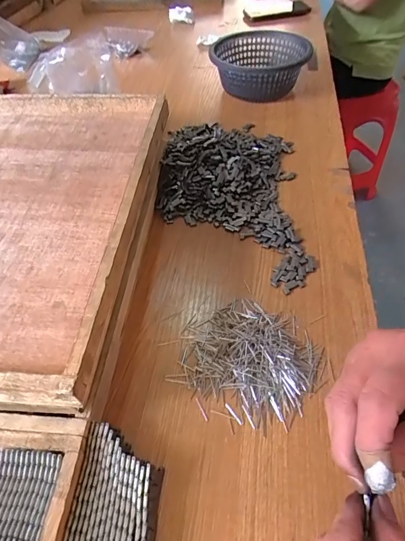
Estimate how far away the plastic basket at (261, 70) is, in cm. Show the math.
Edge pixels: (208, 54), (313, 54)
True size ~ 18.9 cm
Size in the image = 313 - 208 = 105 px
Focal length ~ 350 px
Distance = focal length * true size / size in the image = 350 * 18.9 / 105 = 63.0 cm
